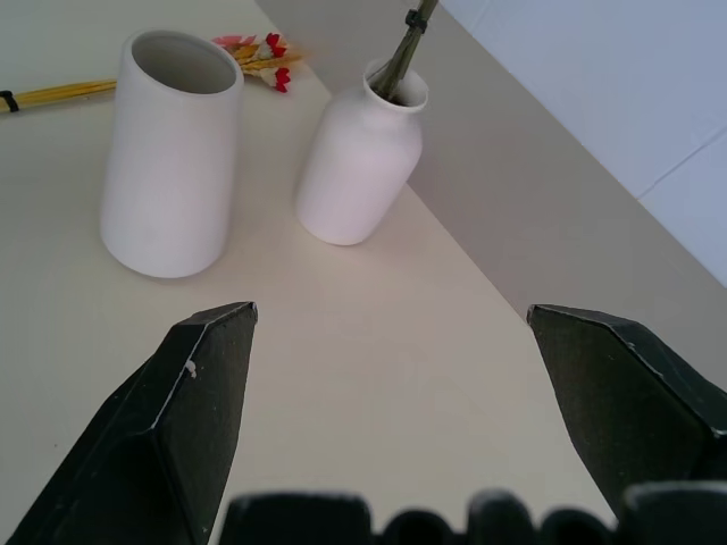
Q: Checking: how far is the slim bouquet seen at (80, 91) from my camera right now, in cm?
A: 35.7
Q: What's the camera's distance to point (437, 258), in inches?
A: 17.9
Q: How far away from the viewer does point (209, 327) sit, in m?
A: 0.076
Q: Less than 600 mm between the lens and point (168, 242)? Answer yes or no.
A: yes
